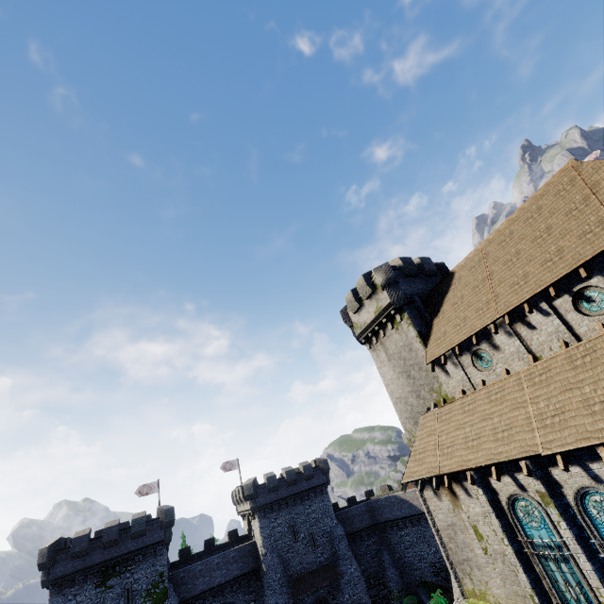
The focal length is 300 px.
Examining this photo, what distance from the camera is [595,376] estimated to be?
36.5ft

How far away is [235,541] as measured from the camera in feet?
129

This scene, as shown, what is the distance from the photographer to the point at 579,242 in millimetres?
13227

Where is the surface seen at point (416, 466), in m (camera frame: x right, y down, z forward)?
(6.93, 9.95, 18.25)

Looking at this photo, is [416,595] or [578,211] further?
[416,595]

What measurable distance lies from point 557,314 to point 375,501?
126 ft

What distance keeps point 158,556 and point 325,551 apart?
18851mm

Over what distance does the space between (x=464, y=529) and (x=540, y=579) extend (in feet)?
11.3

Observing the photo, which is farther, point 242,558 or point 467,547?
point 242,558

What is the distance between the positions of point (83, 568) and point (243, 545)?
16319 millimetres

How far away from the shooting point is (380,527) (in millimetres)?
40688

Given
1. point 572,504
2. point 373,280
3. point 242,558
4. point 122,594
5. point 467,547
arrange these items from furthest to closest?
point 242,558 > point 122,594 > point 373,280 > point 467,547 > point 572,504

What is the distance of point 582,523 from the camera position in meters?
11.0

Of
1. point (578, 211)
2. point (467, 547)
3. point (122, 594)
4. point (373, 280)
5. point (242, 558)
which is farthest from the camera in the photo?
point (242, 558)

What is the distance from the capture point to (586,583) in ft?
36.2

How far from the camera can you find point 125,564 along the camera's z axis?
99.8 ft

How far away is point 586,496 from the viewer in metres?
11.1

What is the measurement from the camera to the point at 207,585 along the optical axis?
110 ft

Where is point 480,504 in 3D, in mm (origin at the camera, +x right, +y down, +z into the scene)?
(8739, 9892, 14758)

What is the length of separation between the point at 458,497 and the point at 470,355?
7.66 meters

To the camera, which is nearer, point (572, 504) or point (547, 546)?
point (572, 504)

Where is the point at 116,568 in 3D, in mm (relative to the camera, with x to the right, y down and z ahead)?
(-18470, 26553, 30078)

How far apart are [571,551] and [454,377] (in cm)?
900
